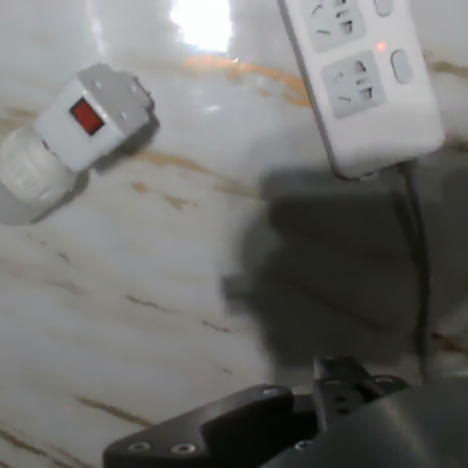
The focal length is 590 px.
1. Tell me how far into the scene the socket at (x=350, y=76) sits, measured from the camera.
365 millimeters
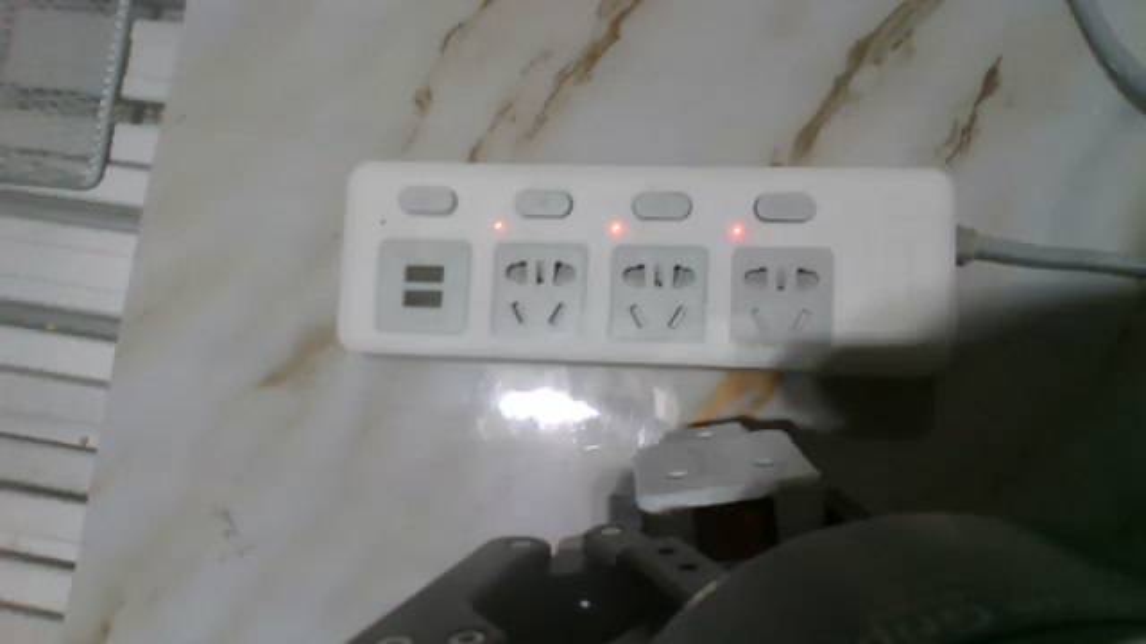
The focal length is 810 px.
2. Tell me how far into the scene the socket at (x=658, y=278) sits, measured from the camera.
280 millimeters
